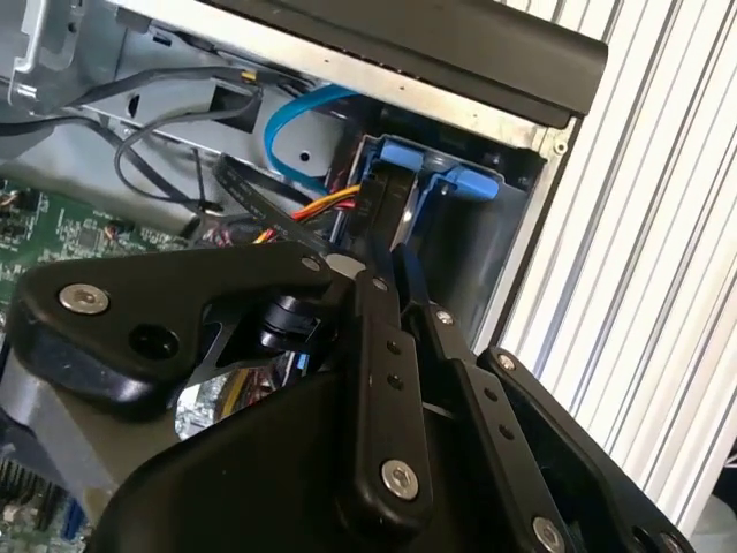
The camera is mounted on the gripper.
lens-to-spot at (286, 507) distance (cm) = 6.1
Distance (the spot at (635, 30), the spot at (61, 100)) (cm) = 36.9
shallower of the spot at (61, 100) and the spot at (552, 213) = spot at (61, 100)
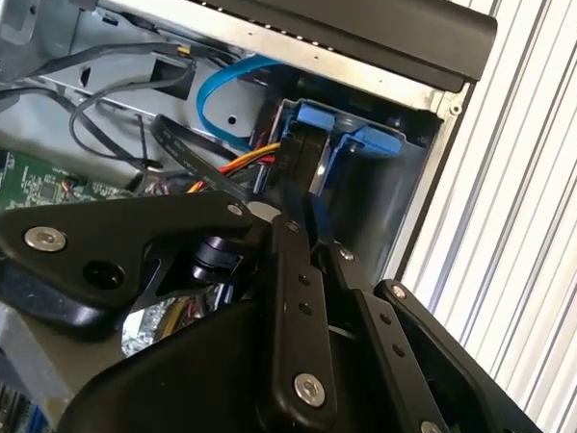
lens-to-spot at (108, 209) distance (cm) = 8.5
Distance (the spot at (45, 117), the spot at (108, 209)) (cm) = 29.1
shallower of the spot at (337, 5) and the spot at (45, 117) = spot at (337, 5)
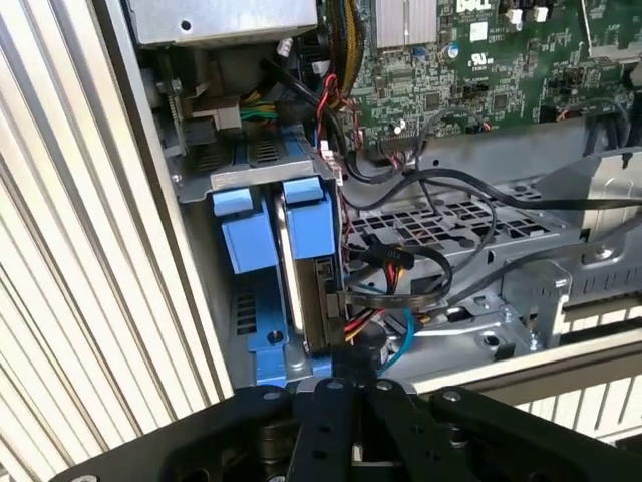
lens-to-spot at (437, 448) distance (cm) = 8.2
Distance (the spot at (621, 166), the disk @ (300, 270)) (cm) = 23.8
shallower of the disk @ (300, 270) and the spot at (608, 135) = disk @ (300, 270)
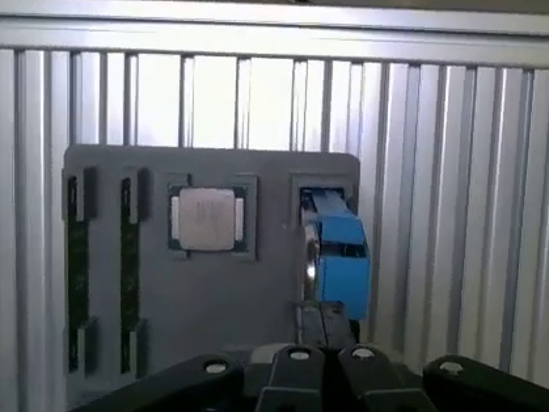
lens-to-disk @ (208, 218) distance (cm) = 35.1
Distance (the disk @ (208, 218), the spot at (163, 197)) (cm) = 3.7
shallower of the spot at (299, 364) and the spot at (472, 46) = spot at (299, 364)
